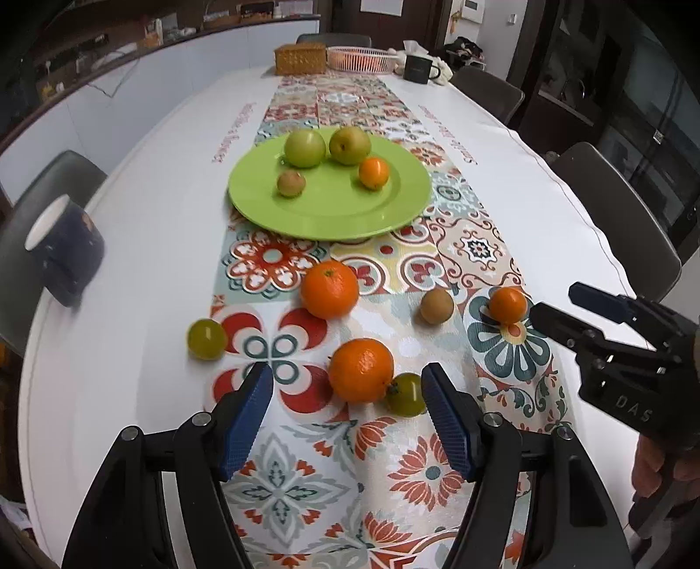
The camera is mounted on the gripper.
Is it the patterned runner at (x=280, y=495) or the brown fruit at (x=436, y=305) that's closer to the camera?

The patterned runner is in front.

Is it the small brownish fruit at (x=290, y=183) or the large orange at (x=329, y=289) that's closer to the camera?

The large orange is in front.

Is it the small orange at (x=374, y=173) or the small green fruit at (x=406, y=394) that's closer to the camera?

The small green fruit is in front.

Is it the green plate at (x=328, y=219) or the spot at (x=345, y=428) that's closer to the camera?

The spot at (x=345, y=428) is in front.

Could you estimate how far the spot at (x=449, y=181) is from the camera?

I'd say 12.0 inches.

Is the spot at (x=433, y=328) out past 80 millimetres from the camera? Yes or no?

Yes

